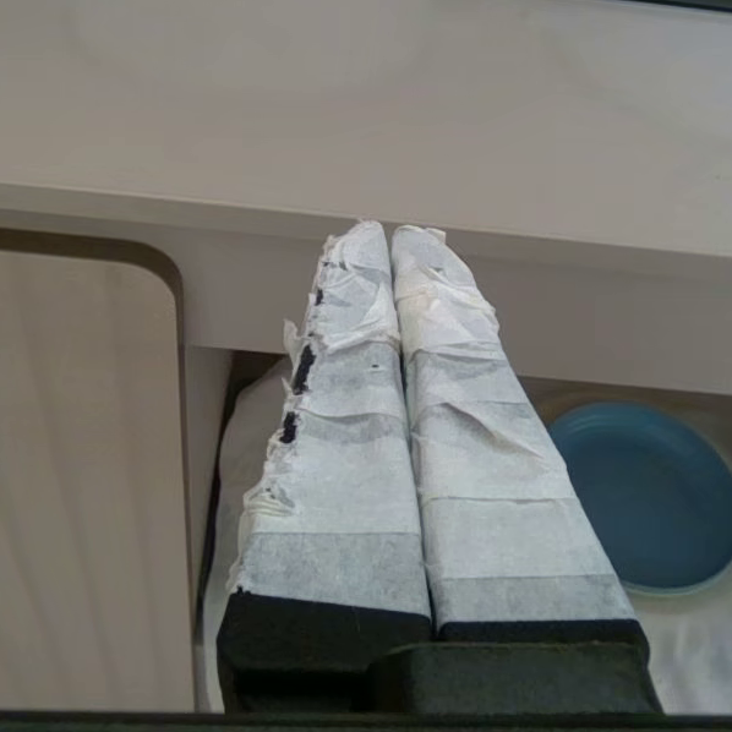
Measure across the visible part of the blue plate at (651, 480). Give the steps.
Actual span ~ 18.3 cm
Opposite edges: (613, 403), (703, 582)
Apparent span = sqrt((703 - 613)**2 + (582 - 403)**2) = 200 px
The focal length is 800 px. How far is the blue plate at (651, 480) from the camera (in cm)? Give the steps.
Depth = focal length * actual span / apparent span = 800 * 18.3 / 200 = 73.2 cm
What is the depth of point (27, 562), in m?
0.54
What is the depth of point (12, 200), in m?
0.34
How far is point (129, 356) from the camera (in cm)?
39.8
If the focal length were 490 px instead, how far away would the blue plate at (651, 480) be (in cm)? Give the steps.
Depth = focal length * actual span / apparent span = 490 * 18.3 / 200 = 44.8 cm
